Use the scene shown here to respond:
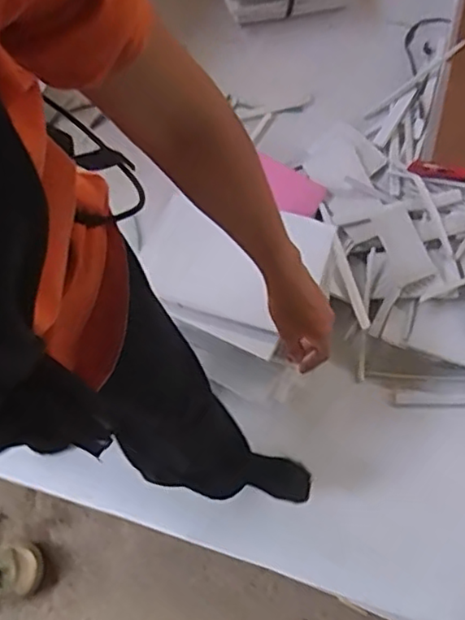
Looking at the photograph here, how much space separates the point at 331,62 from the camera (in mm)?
1403

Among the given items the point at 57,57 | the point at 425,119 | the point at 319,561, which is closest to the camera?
the point at 57,57

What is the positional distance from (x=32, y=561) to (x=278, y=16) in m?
1.259

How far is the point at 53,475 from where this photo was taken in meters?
1.183

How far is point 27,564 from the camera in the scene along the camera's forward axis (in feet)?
3.859

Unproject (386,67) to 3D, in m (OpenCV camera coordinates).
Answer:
(0.346, -0.536, 1.396)

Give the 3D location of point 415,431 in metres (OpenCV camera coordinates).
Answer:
(0.365, 0.244, 1.190)

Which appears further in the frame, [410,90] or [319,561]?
[410,90]

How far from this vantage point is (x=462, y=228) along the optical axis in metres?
1.226

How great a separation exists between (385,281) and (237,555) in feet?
1.990

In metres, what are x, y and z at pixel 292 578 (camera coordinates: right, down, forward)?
(0.117, 0.524, 1.154)

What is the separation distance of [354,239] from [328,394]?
317mm

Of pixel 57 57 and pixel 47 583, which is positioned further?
pixel 47 583

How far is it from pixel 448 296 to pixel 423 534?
46.3 cm

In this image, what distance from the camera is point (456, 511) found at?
3.735 ft

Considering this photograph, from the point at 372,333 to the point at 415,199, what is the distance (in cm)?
29.0

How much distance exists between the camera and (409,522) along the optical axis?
1139 mm

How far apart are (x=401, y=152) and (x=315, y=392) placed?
543 mm

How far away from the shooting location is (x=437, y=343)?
1187 millimetres

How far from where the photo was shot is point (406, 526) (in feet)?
3.730

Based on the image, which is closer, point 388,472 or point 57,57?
point 57,57

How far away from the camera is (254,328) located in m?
0.990

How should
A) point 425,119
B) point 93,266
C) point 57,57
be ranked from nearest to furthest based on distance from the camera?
point 57,57 → point 93,266 → point 425,119
